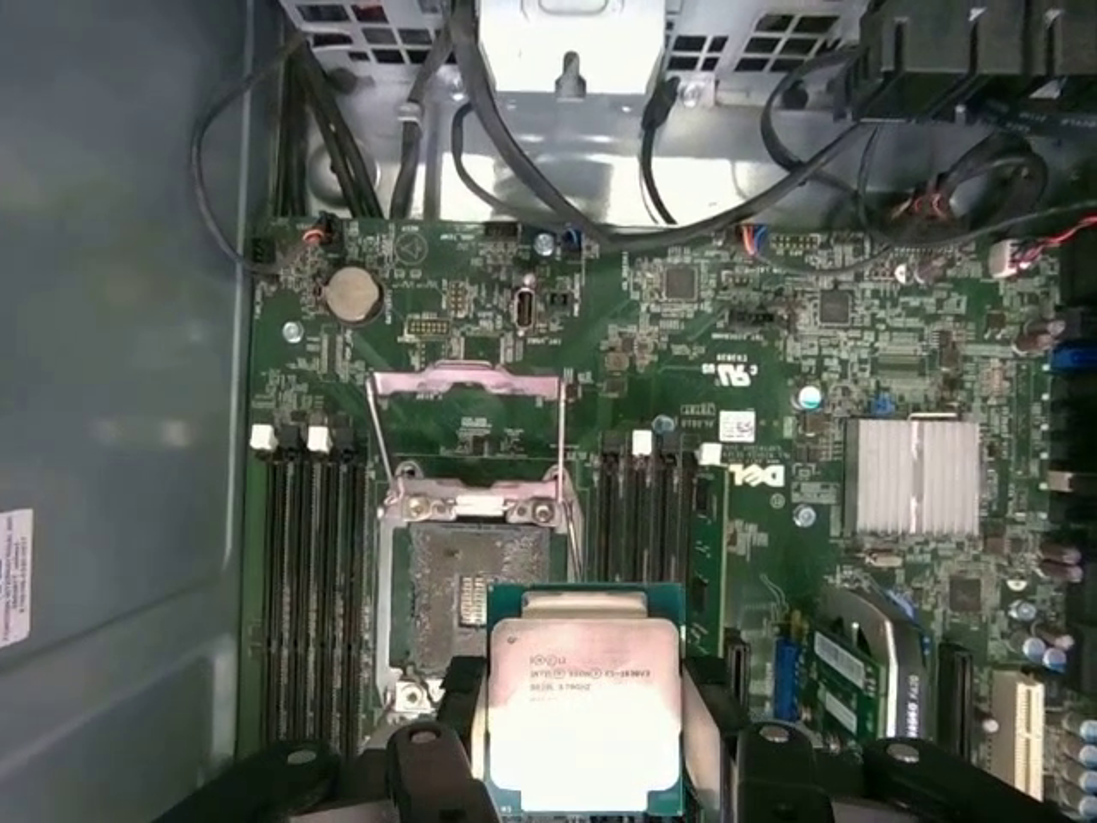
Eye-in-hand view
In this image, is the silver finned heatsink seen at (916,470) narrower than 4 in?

Yes

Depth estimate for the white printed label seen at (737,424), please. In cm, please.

25.4 cm

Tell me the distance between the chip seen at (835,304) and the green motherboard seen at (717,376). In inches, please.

2.0 in

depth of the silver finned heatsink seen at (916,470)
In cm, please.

24.1 cm

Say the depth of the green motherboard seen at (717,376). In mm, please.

254 mm

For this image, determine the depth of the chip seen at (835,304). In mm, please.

254 mm

